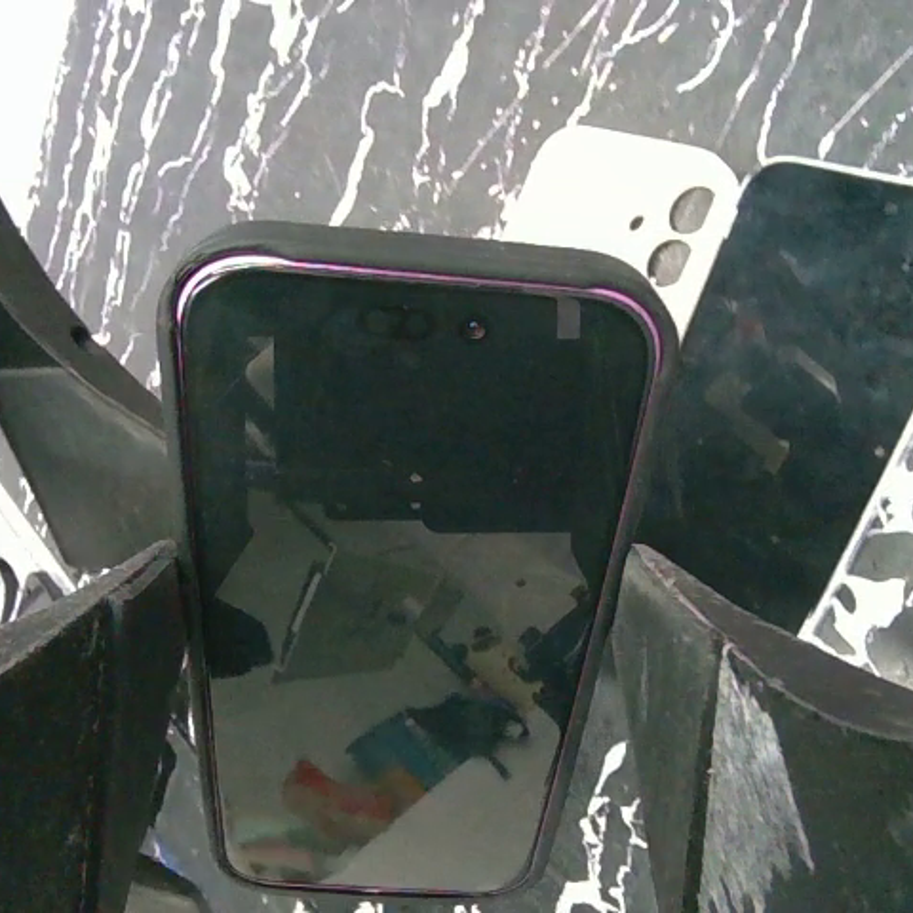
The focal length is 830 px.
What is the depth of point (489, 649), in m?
0.142
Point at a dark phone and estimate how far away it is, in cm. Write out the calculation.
Pixel: (854, 265)
Endpoints: (689, 325), (909, 425)
Size in pixels = √((909 - 689)² + (425 - 325)²) = 242 px
True size ≈ 6.8 cm
Depth = focal length · true size / size in pixels = 830 · 6.8 / 242 = 23.3 cm
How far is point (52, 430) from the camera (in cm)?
19.9
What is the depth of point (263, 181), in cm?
40.8
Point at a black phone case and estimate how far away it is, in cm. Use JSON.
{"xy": [451, 257], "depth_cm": 11.1}
